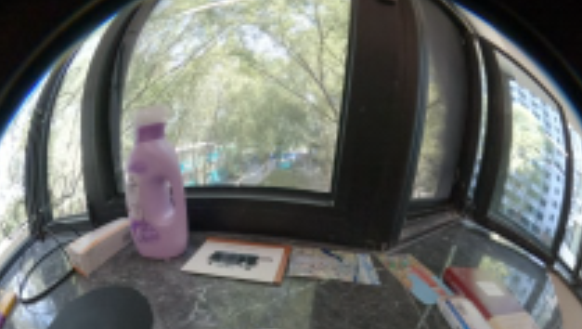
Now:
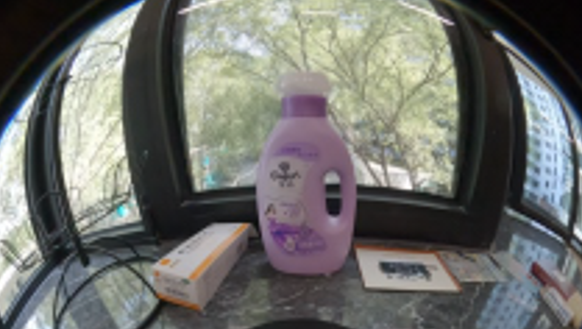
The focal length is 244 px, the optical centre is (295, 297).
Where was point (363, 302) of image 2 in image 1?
[170, 280]
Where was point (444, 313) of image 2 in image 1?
[232, 298]
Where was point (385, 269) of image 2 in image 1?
[213, 257]
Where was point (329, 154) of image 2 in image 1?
[155, 167]
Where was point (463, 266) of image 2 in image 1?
[314, 261]
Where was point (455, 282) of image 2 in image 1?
[279, 275]
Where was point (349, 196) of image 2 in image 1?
[177, 195]
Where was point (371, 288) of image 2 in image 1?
[185, 271]
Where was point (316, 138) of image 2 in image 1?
[146, 156]
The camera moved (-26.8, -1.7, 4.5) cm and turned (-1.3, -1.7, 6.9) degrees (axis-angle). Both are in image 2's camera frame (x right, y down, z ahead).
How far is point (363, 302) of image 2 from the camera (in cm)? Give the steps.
In image 1: (170, 280)
Lens distortion: too large to triangulate
Estimated depth ≈ 29.9 cm
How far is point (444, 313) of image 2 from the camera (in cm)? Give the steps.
In image 1: (232, 298)
Lens distortion: too large to triangulate
Estimated depth ≈ 27.7 cm
